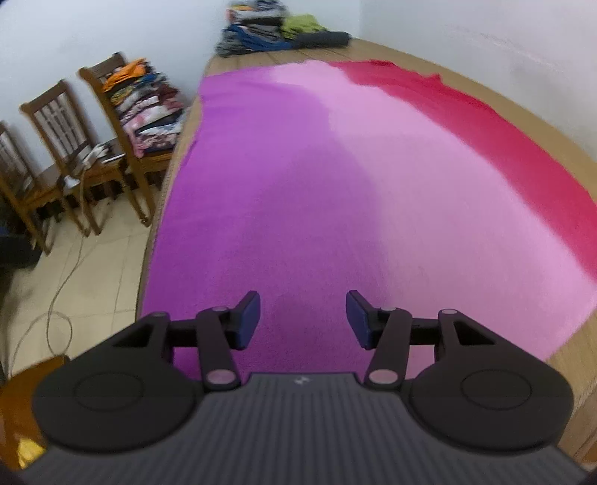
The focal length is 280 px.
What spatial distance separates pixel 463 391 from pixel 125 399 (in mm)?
78

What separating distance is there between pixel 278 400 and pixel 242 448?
0.015m

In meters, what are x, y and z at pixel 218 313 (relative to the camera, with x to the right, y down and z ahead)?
(-0.033, 0.021, 0.101)

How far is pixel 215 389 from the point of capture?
5.7 cm

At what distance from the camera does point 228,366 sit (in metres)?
0.066

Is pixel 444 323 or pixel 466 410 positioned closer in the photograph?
pixel 466 410

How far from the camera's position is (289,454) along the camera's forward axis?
4.0 centimetres

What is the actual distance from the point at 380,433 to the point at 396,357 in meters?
0.028

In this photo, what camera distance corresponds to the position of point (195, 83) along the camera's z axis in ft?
3.850

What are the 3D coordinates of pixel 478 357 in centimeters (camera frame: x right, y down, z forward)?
(4.8, 2.7, 6.2)

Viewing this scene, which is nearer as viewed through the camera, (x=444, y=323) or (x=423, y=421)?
(x=423, y=421)

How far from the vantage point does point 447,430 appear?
0.138ft

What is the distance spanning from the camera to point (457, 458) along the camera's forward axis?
3.5 cm

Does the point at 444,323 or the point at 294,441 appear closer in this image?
the point at 294,441

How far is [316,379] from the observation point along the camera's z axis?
61mm

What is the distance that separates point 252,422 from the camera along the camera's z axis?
1.89 inches
